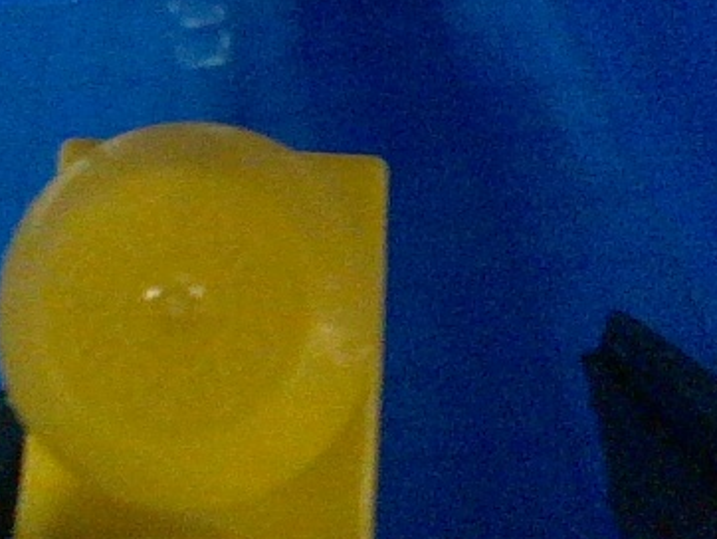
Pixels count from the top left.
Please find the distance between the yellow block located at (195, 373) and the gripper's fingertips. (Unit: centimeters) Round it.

4 cm, roughly.

